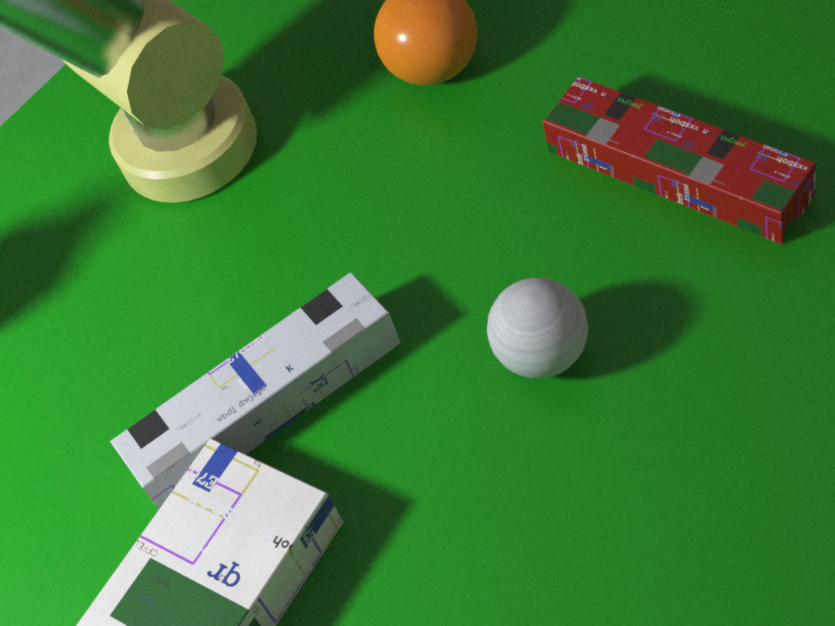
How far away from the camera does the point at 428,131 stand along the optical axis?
1.10m

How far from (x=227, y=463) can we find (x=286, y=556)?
77 millimetres

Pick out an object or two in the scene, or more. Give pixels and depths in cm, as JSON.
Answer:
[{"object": "ball", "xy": [537, 328], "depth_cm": 91.2}]

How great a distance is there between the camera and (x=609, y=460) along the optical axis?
3.004 feet

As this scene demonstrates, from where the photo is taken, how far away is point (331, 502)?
35.73 inches

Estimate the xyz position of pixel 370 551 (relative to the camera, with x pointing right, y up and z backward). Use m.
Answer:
(-0.028, -0.144, -0.914)

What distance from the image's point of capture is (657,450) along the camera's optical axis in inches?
35.92

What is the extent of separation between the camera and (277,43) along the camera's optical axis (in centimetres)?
118.4

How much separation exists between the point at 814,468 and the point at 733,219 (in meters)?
0.19

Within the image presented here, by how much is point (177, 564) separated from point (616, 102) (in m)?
0.43

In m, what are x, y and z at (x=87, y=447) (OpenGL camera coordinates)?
(-0.219, -0.089, -1.002)

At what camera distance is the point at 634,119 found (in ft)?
3.35

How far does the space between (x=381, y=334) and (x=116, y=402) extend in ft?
0.62

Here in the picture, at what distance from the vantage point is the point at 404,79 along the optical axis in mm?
1102

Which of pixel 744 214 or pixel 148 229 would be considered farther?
pixel 148 229

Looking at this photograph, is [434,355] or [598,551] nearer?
[598,551]

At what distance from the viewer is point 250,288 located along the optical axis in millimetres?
1050

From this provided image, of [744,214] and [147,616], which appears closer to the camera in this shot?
[147,616]
